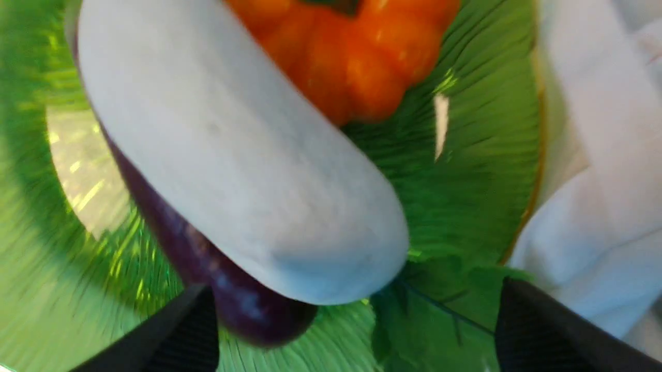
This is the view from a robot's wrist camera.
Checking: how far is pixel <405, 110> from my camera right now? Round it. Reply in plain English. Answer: Roughly 0.19 m from the viewpoint.
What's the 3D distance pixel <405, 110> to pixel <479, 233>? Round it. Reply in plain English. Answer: About 0.06 m, straight-line.
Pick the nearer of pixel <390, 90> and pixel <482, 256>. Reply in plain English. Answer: Going with pixel <390, 90>.
